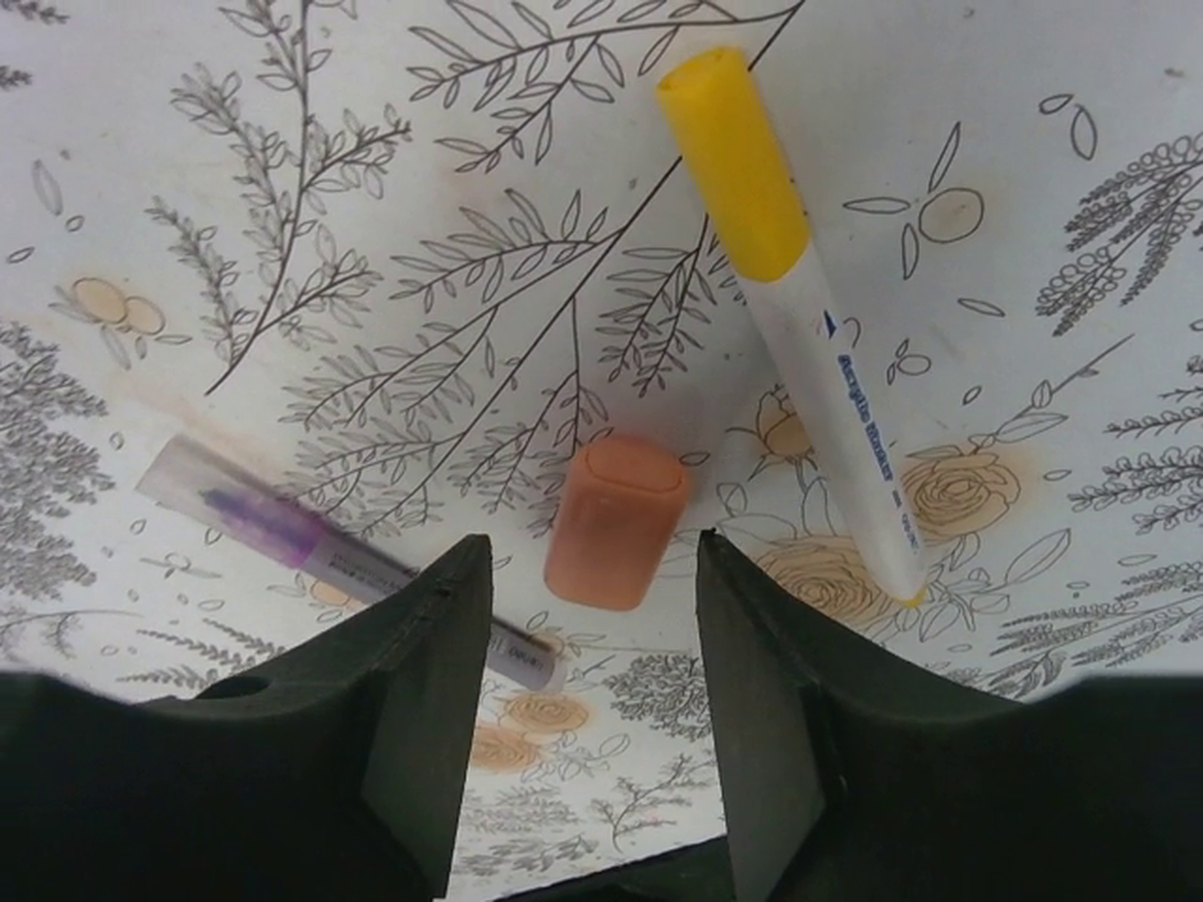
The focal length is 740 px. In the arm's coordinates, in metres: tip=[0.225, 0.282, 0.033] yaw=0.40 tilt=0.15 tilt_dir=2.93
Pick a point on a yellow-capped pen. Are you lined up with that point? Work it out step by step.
Yellow-capped pen: pixel (809, 339)
Spot straight below the gripper: (595, 554)
Error right in the picture ≈ 0.034 m
Error up in the picture ≈ 0.050 m
Picture right, in the arm's axes = (cos(yaw), sin(yaw)) = (cos(0.40), sin(0.40)) = (0.921, 0.389)
Picture up, in the arm's axes = (-sin(yaw), cos(yaw)) = (-0.389, 0.921)
Move = error right × picture right + error up × picture up = 0.034 × (0.921, 0.389) + 0.050 × (-0.389, 0.921) = (0.012, 0.059) m
New position = tip + move = (0.225, 0.282) + (0.012, 0.059) = (0.237, 0.341) m
Length of the move = √(0.012² + 0.059²) = 0.060 m
Lined up (within 0.02 m)? 0.060 ≥ 0.02, so no
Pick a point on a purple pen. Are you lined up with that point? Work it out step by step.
Purple pen: pixel (346, 549)
Spot straight below the gripper: (595, 554)
Error right in the picture ≈ -0.062 m
Error up in the picture ≈ -0.024 m
Picture right, in the arm's axes = (cos(yaw), sin(yaw)) = (cos(0.40), sin(0.40)) = (0.921, 0.389)
Picture up, in the arm's axes = (-sin(yaw), cos(yaw)) = (-0.389, 0.921)
Move = error right × picture right + error up × picture up = -0.062 × (0.921, 0.389) + (-0.024) × (-0.389, 0.921) = (-0.048, -0.046) m
New position = tip + move = (0.225, 0.282) + (-0.048, -0.046) = (0.177, 0.236) m
Length of the move = √((-0.048)² + (-0.046)²) = 0.066 m
Lined up (within 0.02 m)? 0.066 ≥ 0.02, so no
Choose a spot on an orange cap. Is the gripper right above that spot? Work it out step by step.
Orange cap: pixel (619, 523)
Spot straight below the gripper: (595, 554)
Error right in the picture ≈ 0.005 m
Error up in the picture ≈ 0.010 m
Picture right, in the arm's axes = (cos(yaw), sin(yaw)) = (cos(0.40), sin(0.40)) = (0.921, 0.389)
Picture up, in the arm's axes = (-sin(yaw), cos(yaw)) = (-0.389, 0.921)
Move = error right × picture right + error up × picture up = 0.005 × (0.921, 0.389) + 0.010 × (-0.389, 0.921) = (0.001, 0.011) m
New position = tip + move = (0.225, 0.282) + (0.001, 0.011) = (0.226, 0.293) m
Length of the move = √(0.001² + 0.011²) = 0.011 m
Lined up (within 0.02 m)? 0.011 < 0.02, so yes
